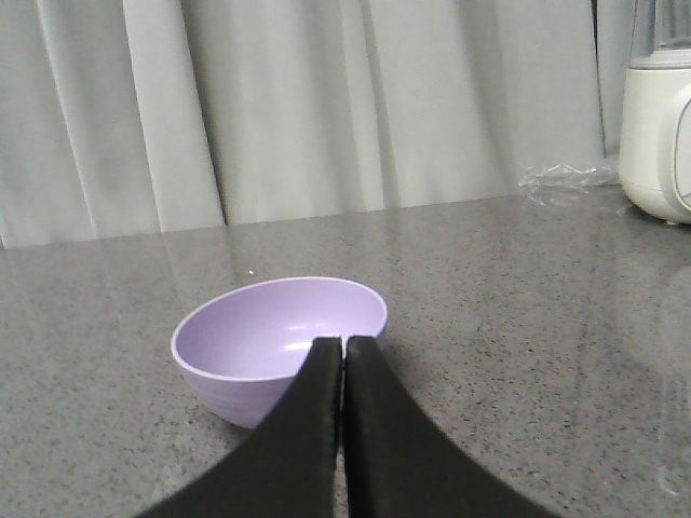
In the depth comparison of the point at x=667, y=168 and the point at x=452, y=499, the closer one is the point at x=452, y=499.
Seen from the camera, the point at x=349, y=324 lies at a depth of 38 centimeters.
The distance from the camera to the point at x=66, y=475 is 31 centimeters.
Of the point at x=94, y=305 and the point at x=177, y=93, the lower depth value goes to the point at x=94, y=305.
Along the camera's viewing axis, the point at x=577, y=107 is 76 centimeters out.
